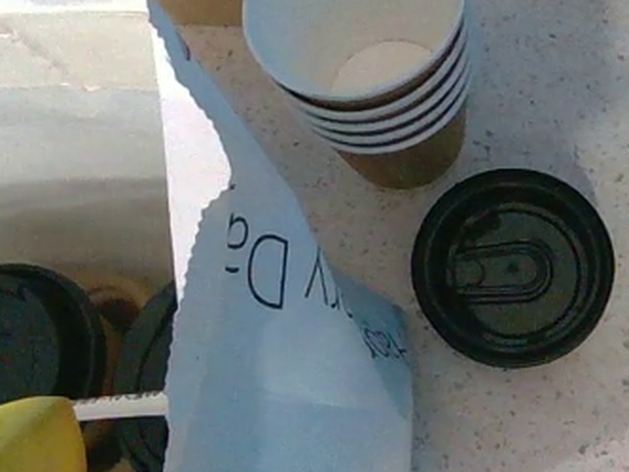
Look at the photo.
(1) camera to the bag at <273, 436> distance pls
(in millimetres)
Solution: Approximately 188 mm.
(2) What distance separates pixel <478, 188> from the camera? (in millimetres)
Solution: Approximately 344 mm.
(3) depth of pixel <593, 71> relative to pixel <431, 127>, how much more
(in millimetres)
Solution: Approximately 84 mm.
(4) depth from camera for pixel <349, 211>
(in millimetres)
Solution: Approximately 406 mm.
